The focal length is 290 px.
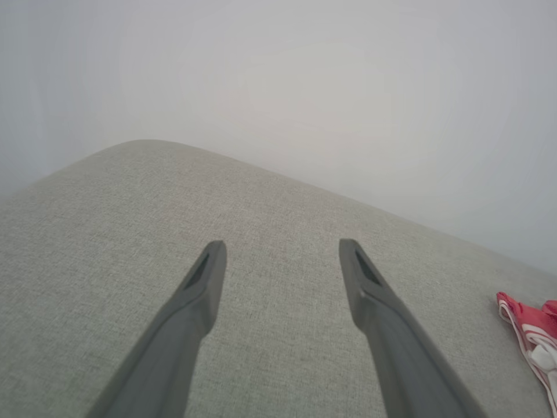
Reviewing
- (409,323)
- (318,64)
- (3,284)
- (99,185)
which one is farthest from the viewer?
(318,64)

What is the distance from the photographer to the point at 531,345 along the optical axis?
249mm

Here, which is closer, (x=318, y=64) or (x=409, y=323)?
(x=409, y=323)

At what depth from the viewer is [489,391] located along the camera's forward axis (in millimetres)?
209

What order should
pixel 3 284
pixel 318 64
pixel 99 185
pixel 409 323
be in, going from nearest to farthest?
pixel 409 323 < pixel 3 284 < pixel 99 185 < pixel 318 64

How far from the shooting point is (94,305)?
195mm

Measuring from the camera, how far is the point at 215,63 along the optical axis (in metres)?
0.526

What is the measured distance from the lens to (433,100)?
1.659ft

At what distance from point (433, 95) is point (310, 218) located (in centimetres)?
36.6

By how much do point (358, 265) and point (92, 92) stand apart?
0.703m

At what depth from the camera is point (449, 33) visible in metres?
0.445

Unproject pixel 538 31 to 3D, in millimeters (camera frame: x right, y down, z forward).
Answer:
(423, -289, 420)

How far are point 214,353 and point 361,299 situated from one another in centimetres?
14.6

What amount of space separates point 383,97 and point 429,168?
17.9 cm

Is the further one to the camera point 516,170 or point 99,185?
point 516,170

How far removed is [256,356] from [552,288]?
385 mm

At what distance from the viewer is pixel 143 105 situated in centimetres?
58.8

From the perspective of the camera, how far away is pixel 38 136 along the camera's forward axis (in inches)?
26.23

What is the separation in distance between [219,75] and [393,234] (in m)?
0.426

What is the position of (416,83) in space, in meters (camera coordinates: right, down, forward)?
(0.249, -0.225, 0.495)

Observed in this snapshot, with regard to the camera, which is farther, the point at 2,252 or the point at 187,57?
the point at 187,57

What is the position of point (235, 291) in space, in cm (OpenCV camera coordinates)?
(-3.4, 6.6, 23.0)

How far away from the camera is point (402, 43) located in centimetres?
46.4
